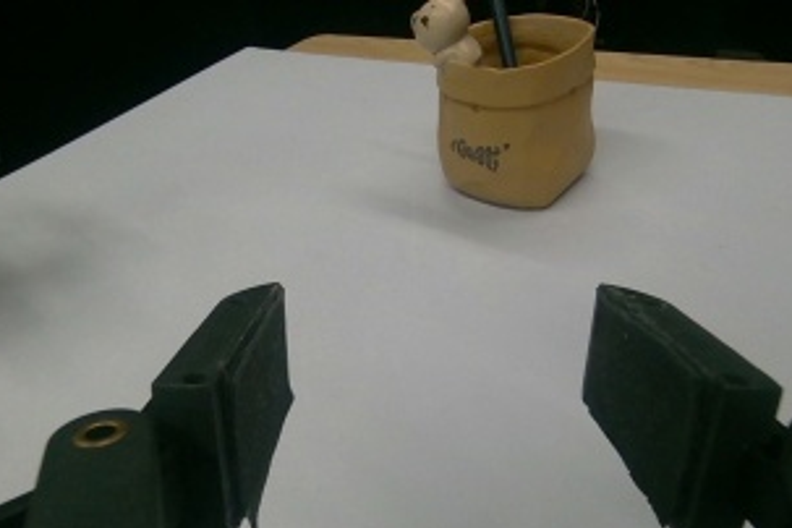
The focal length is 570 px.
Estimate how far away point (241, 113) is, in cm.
50.1
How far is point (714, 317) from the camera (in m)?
0.23
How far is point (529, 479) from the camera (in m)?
0.19
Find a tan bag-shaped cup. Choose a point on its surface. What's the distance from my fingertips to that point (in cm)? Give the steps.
Where the fingertips would meet: pixel (438, 346), depth ≈ 11.2 cm
Tan bag-shaped cup: pixel (516, 129), depth ≈ 27.3 cm
Forward = object depth - fingertip depth = 27.3 - 11.2 = 16.1 cm
Right of the fingertips ≈ 5.0 cm
Down from the fingertips ≈ -9.5 cm
Total distance = sqrt(forward^2 + right^2 + down^2) = sqrt(16.1^2 + 5.0^2 + (-9.5)^2) = 19.4 cm
